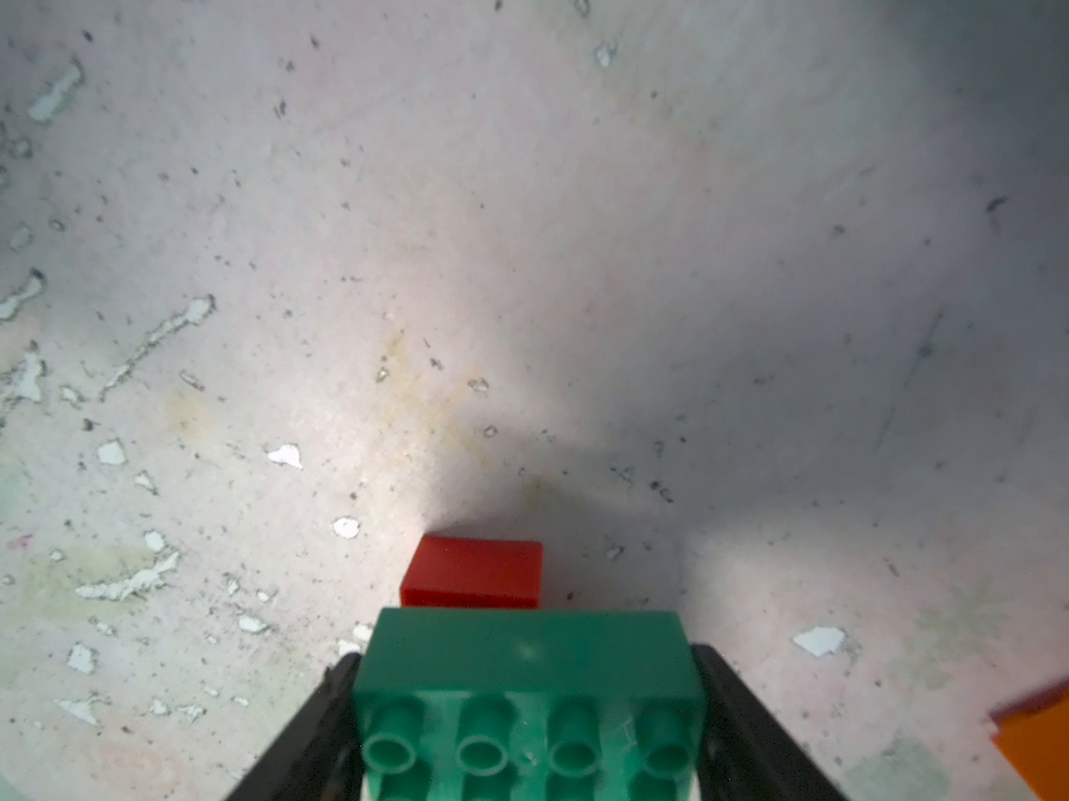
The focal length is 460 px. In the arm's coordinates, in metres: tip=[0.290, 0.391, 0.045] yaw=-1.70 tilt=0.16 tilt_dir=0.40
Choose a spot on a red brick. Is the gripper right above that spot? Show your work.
Red brick: at (472, 572)
Spot straight below the gripper: (518, 665)
Gap right in the image ≈ -0.012 m
Gap up in the image ≈ 0.007 m
Image right, in the arm's axes = (cos(yaw), sin(yaw)) = (cos(-1.70), sin(-1.70)) = (-0.129, -0.992)
Image up, in the arm's axes = (-sin(yaw), cos(yaw)) = (0.992, -0.129)
Move = gap right × image right + gap up × image up = -0.012 × (-0.129, -0.992) + 0.007 × (0.992, -0.129) = (0.008, 0.011) m
Target = tip + move = (0.290, 0.391) + (0.008, 0.011) = (0.298, 0.402) m
Distance to move = √(0.008² + 0.011²) = 0.014 m
Lined up (within 0.02 m)? 0.014 < 0.02, so yes
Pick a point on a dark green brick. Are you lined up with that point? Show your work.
Dark green brick: at (521, 648)
Spot straight below the gripper: (518, 665)
Gap right in the image ≈ 0.001 m
Gap up in the image ≈ 0.012 m
Image right, in the arm's axes = (cos(yaw), sin(yaw)) = (cos(-1.70), sin(-1.70)) = (-0.129, -0.992)
Image up, in the arm's axes = (-sin(yaw), cos(yaw)) = (0.992, -0.129)
Move = gap right × image right + gap up × image up = 0.001 × (-0.129, -0.992) + 0.012 × (0.992, -0.129) = (0.012, -0.003) m
Target = tip + move = (0.290, 0.391) + (0.012, -0.003) = (0.302, 0.388) m
Distance to move = √(0.012² + (-0.003)²) = 0.012 m
Lined up (within 0.02 m)? 0.012 < 0.02, so yes
